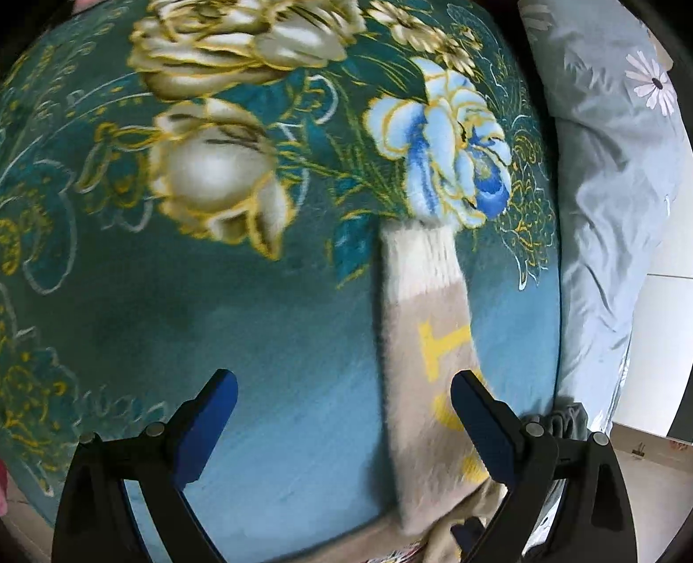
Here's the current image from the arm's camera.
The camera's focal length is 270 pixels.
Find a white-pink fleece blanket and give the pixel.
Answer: not in the image
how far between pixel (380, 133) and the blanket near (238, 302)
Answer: 168 millimeters
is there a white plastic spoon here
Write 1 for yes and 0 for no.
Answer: 0
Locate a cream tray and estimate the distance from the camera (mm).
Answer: no cream tray in view
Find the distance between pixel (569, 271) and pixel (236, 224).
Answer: 450 millimeters
